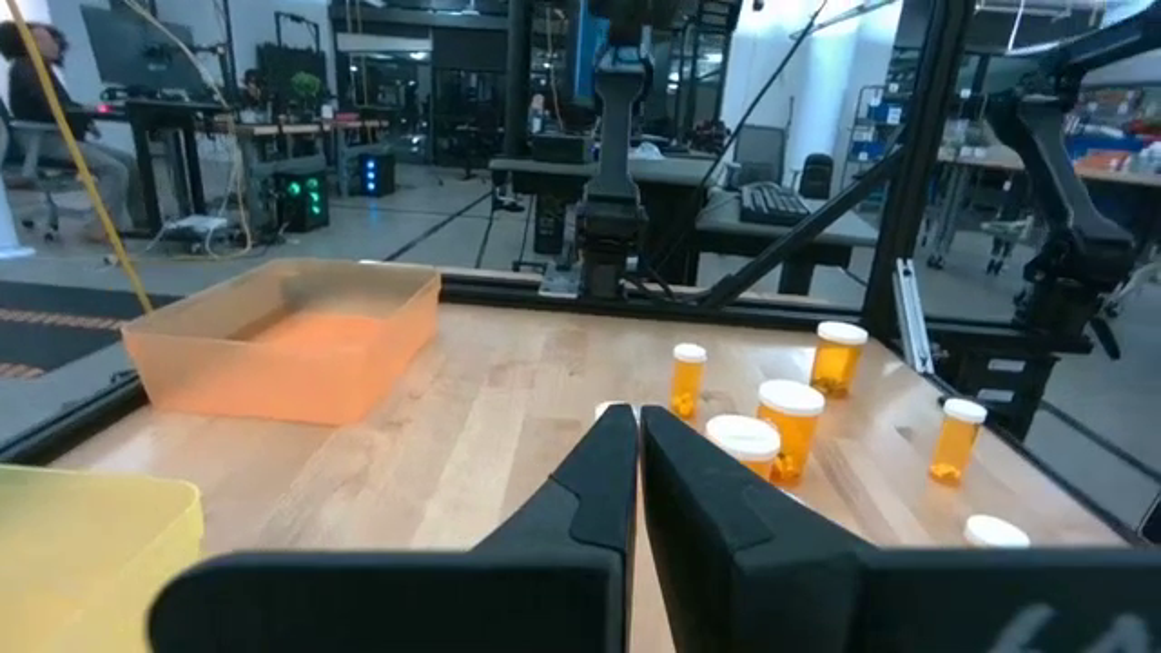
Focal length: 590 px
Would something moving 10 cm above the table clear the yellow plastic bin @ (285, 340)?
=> Yes
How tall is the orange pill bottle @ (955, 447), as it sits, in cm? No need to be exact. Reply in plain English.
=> It's 6 cm tall.
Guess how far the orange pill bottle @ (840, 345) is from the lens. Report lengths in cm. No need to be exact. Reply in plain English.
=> About 56 cm.
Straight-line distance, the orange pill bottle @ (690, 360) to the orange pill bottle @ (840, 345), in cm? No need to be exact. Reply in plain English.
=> Straight line: 17 cm.
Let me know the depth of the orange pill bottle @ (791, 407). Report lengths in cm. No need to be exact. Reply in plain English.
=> About 40 cm from the camera.
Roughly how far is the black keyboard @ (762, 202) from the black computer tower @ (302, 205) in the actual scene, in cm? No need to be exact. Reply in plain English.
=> Best guess: 389 cm.
